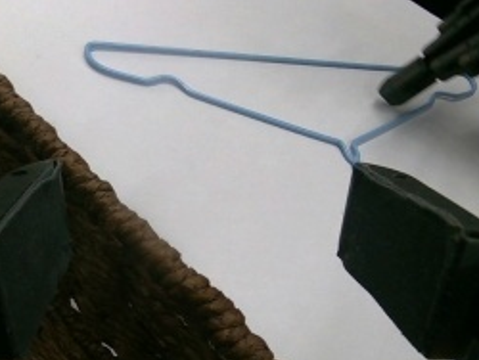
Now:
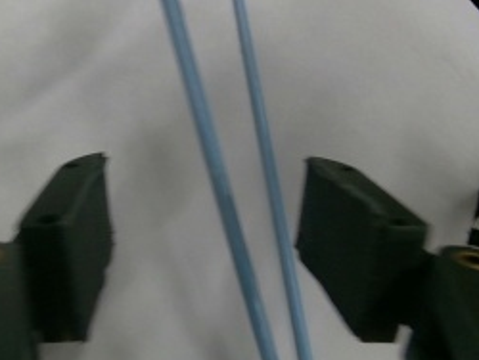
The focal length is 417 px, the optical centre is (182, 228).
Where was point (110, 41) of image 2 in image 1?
[312, 106]
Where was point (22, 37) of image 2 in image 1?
[280, 106]
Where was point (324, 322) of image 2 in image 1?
hidden
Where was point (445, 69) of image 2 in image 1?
out of view
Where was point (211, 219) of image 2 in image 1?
hidden
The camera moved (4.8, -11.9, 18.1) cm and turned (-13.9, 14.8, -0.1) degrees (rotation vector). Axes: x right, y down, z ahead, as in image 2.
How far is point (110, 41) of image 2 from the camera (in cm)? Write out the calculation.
Match in image 1: (312, 106)
Lens distortion: small
Corrected for the turn = (312, 106) rotated by (13.9, -14.8, 0.1) degrees = (208, -6)
Disparity in x = 208 - 110 = 98 px
Pixels from centre = 208 - 182 = 26 px
Depth = (focal length · move right - pixels from centre · move ahead) / disparity = (417 · 4.8 - 26 · 18.1) / 98 = (2001.6 - 470.6) / 98 = 1531 / 98 = 15.6 cm
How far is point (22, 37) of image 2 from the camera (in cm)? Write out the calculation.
Match in image 1: (280, 106)
Lens distortion: small
Corrected for the turn = (280, 106) rotated by (13.9, -14.8, 0.1) degrees = (175, -10)
Disparity in x = 175 - 22 = 153 px
Pixels from centre = 175 - 182 = -7 px
Depth = (focal length · move right - pixels from centre · move ahead) / disparity = (417 · 4.8 - (-7) · 18.1) / 153 = (2001.6 - (-126.7)) / 153 = 2128.3 / 153 = 13.9 cm
